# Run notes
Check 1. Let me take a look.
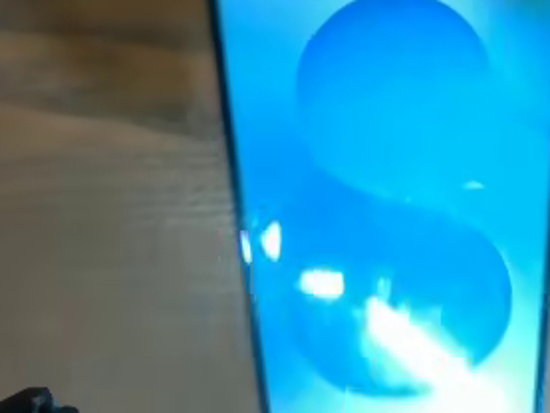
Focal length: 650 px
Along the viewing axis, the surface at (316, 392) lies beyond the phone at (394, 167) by 1 inch.
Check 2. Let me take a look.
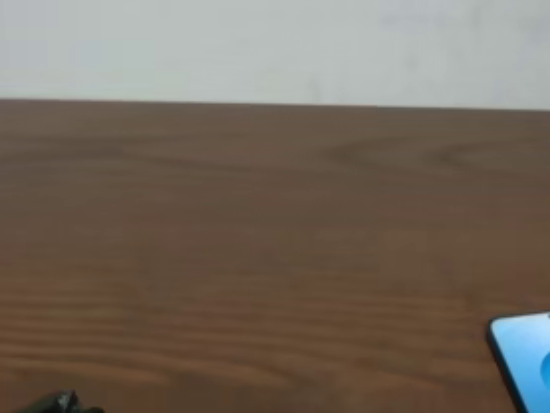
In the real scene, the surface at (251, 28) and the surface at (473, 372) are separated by 15 inches, point to point.
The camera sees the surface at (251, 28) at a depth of 23 inches.
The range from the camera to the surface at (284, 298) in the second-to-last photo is 6 inches.
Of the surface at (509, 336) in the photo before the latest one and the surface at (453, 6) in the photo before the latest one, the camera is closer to the surface at (453, 6) in the photo before the latest one.
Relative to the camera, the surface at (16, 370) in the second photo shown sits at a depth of 14 inches.
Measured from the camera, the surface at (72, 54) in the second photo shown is 25 inches away.
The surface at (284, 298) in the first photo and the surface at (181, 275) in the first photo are 1 inch apart.
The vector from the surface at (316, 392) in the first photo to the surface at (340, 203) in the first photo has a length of 2 inches.
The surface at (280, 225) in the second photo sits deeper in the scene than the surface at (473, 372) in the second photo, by 5 inches.
